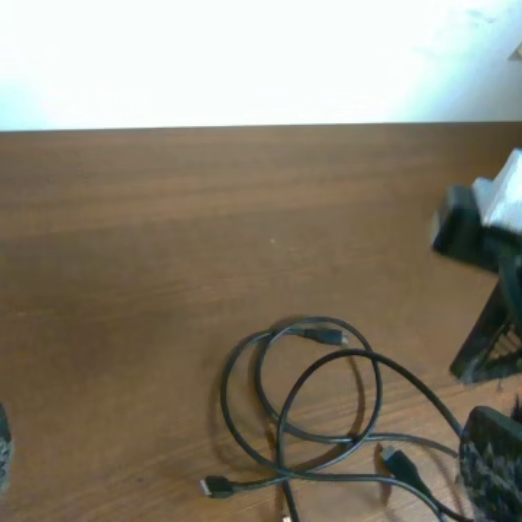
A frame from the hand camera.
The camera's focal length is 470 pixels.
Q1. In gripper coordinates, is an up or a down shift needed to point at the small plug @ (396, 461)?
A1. down

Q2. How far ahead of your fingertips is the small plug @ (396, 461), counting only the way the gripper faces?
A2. 9 in

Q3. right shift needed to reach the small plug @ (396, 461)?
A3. yes

